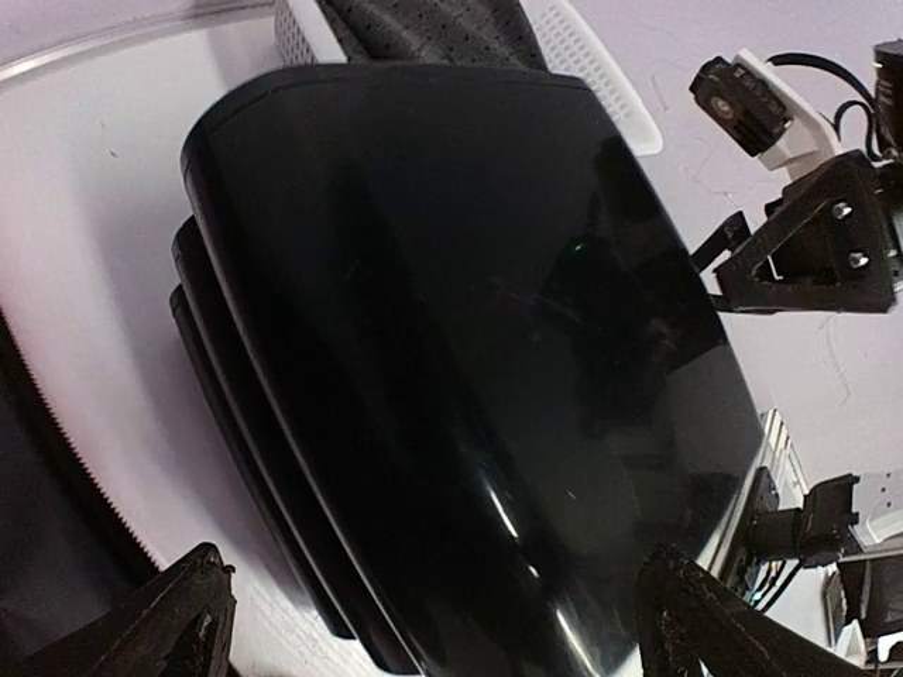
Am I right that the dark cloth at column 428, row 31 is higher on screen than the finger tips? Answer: yes
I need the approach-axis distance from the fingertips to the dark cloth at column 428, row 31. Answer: 314 millimetres
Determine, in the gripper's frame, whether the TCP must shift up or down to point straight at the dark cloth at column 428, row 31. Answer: up
